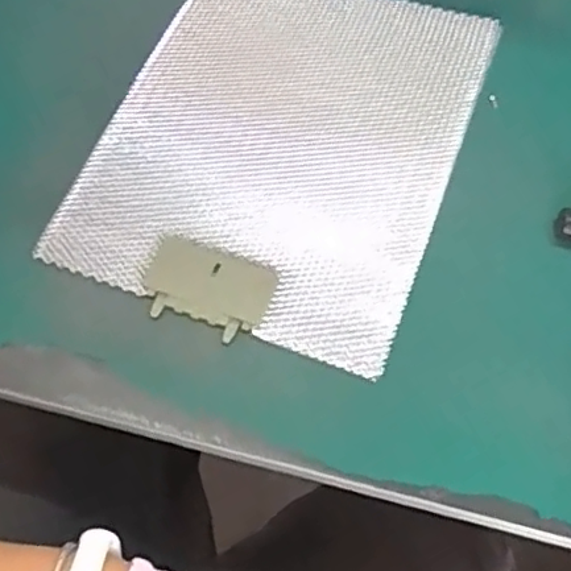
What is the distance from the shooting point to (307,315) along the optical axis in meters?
0.495

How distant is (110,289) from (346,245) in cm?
16.4

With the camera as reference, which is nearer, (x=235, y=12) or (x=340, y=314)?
(x=340, y=314)

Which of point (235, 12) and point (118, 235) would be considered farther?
point (235, 12)

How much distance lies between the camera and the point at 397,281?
19.78 inches

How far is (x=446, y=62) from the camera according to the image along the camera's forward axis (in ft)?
1.950

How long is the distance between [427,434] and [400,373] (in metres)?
0.041

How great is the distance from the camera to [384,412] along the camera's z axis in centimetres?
46.7

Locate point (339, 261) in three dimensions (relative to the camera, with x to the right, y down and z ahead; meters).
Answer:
(0.037, -0.016, 0.512)

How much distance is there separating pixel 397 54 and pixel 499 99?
0.289 ft

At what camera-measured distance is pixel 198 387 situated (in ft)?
1.572

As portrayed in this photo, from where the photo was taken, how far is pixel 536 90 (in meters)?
0.584

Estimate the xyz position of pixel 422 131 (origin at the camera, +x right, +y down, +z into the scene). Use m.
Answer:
(0.104, -0.117, 0.564)

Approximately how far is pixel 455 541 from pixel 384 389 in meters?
0.233

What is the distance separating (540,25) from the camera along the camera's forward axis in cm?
61.6

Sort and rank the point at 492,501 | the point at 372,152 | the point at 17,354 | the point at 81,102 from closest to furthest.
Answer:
the point at 492,501, the point at 17,354, the point at 372,152, the point at 81,102

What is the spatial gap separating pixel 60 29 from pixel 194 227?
1.226ft

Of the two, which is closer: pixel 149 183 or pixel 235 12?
pixel 149 183

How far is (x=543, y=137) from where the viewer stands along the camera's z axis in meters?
0.561

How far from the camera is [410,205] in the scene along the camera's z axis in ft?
1.749

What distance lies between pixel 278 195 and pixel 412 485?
8.63 inches

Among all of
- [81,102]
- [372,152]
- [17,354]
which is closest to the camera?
[17,354]

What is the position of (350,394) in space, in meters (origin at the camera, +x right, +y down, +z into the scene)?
(0.041, 0.069, 0.473)
